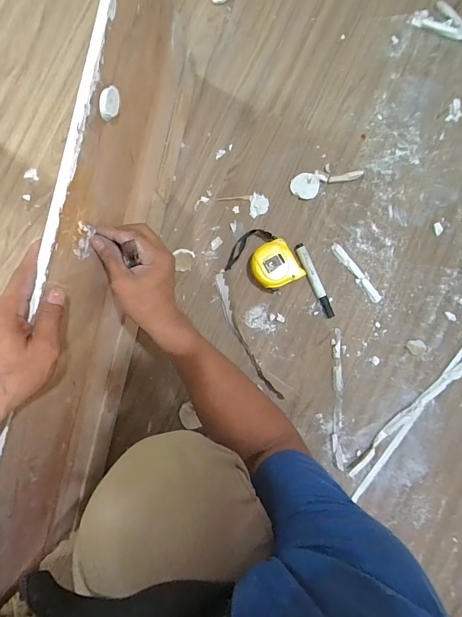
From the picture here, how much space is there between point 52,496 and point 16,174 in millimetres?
516

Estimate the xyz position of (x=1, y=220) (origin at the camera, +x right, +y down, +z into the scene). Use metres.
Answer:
(-0.397, -0.151, 0.587)

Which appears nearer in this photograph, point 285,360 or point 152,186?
point 152,186

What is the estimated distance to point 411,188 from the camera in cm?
61.0

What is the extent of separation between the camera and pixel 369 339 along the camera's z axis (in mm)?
607

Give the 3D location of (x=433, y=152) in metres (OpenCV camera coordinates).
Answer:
(0.364, -0.279, 0.610)

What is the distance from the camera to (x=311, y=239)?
60.4 cm

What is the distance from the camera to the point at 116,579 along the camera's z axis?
0.224 meters

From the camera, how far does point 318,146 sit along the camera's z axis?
608 millimetres

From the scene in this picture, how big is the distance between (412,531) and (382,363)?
0.997 feet

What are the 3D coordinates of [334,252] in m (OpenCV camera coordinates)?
(0.185, -0.099, 0.605)

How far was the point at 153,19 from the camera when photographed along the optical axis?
417mm

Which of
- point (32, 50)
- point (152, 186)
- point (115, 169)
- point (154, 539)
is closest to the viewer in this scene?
point (154, 539)

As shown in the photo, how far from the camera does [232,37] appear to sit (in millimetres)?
604

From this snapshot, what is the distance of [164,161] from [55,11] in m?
0.341

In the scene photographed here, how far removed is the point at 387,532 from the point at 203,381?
233 mm

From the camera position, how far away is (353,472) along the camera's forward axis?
23.51 inches

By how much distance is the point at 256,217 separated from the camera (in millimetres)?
603

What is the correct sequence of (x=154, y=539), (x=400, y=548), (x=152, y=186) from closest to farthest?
1. (x=154, y=539)
2. (x=400, y=548)
3. (x=152, y=186)

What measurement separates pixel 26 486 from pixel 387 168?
0.716m

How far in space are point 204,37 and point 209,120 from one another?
14.6 cm

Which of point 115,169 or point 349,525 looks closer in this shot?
point 349,525

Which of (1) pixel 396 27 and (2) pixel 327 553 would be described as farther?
(1) pixel 396 27
